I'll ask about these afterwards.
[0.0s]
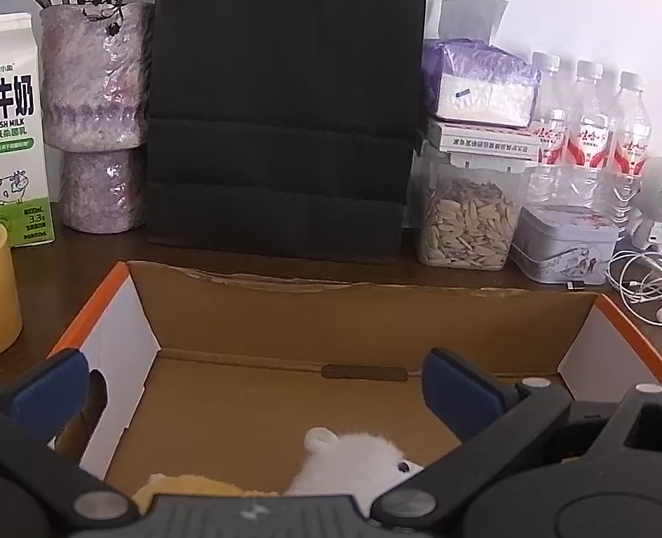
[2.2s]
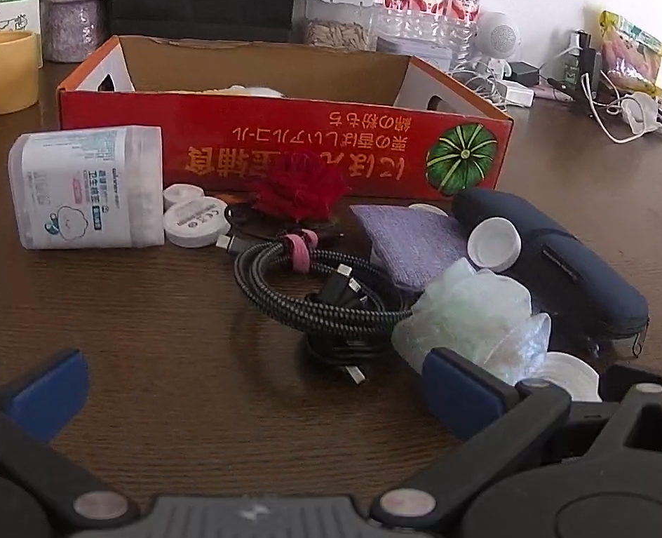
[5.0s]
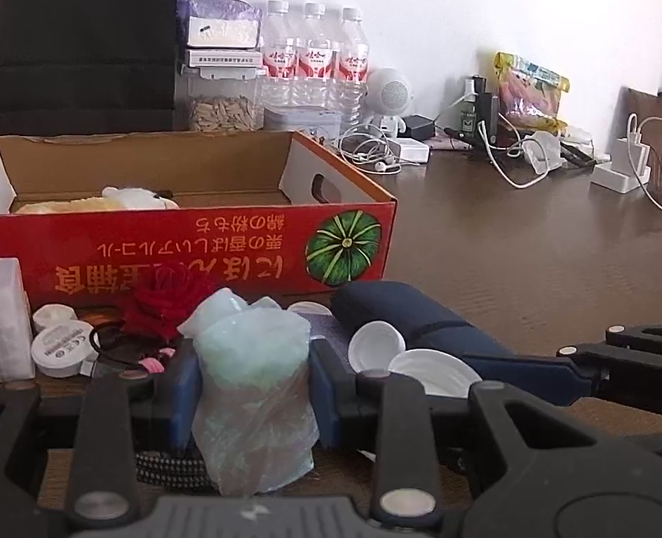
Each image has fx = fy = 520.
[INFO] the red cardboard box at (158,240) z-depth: 0.317 metres
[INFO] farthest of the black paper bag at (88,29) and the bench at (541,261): The black paper bag
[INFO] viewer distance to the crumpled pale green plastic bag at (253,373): 0.126 metres
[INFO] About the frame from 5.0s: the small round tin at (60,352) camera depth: 0.259 metres
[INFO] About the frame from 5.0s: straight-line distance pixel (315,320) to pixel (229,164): 0.287 metres
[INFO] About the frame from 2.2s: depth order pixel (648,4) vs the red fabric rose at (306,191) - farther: Pixel (648,4)
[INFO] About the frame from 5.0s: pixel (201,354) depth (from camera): 0.126 metres
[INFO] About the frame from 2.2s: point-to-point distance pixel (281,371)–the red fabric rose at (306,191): 0.122 metres
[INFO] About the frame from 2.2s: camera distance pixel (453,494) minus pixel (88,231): -0.193 metres
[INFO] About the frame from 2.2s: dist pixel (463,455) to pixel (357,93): 0.532 metres
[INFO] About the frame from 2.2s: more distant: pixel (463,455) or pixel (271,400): Pixel (271,400)
